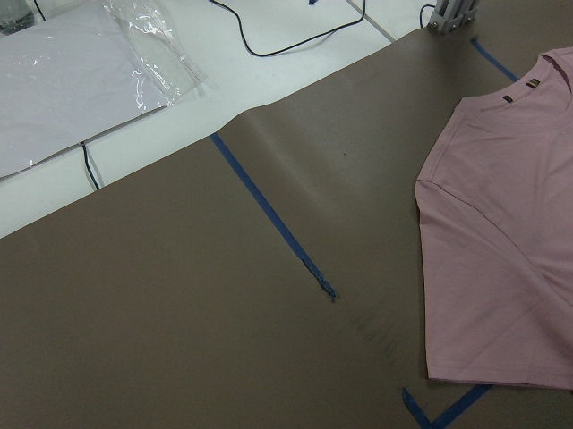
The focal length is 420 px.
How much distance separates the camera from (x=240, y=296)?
1.404ft

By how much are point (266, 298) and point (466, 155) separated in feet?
0.994

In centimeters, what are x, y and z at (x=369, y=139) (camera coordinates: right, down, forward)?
(10.3, -9.7, 52.3)

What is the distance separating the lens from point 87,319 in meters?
0.414

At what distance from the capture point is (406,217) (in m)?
0.474

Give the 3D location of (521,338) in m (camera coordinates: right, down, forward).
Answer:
(0.233, 0.121, 0.413)

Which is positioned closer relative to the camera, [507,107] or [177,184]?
[177,184]

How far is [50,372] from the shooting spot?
39.1 cm

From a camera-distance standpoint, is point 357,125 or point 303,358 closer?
point 303,358

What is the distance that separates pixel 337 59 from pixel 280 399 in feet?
1.881

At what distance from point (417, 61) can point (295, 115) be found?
0.202m

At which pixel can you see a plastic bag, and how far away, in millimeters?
(81, 80), 690 millimeters

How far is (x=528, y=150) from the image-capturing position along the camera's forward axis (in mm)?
519

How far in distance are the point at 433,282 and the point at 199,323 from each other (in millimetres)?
245

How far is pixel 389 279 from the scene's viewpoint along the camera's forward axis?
1.443 feet

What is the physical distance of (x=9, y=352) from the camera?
0.399 metres

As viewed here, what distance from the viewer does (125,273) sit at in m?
0.437

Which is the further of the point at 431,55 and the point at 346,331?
the point at 431,55
